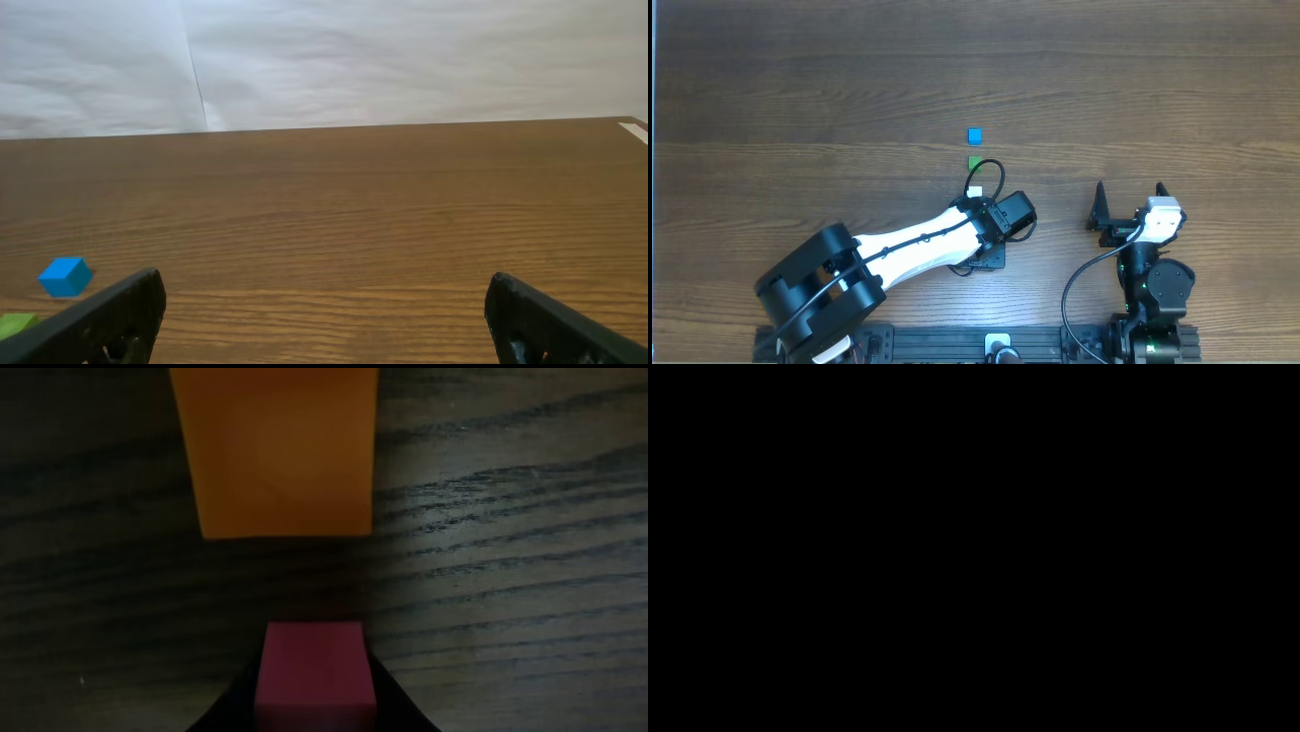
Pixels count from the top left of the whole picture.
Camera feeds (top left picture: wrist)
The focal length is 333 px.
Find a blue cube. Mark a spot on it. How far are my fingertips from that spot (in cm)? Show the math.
Where the fingertips would meet: at (323, 287), depth ≈ 9.9 cm
Blue cube: at (66, 275), depth ≈ 30.7 cm
Ahead = object depth - fingertip depth = 30.7 - 9.9 = 20.8 cm
Right of the fingertips ≈ -24.0 cm
Down from the fingertips ≈ 5.4 cm
Total distance = √(ahead² + right² + down²) = √(20.8² + (-24.0)² + 5.4²) = 32.2 cm
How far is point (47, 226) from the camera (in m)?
0.413
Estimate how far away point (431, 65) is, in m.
0.569
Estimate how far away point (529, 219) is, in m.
0.379
